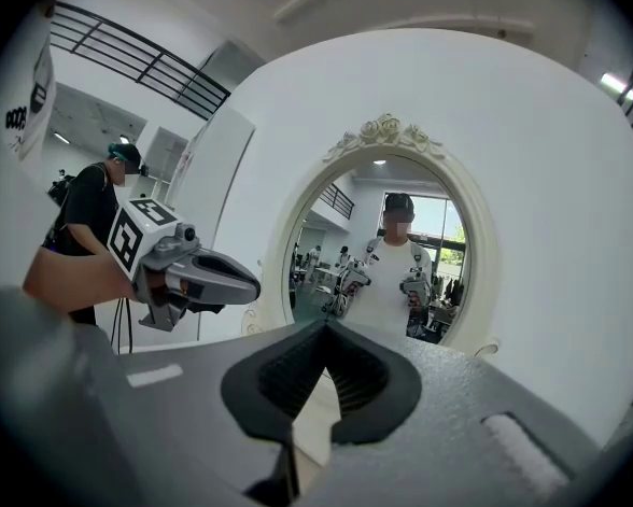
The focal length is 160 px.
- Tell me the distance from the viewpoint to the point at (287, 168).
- Approx. 51.9 centimetres.
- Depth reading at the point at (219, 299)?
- Approx. 16.3 centimetres.
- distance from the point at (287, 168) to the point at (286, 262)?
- Approx. 32.1 centimetres.
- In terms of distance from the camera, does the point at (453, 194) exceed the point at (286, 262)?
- Nope.
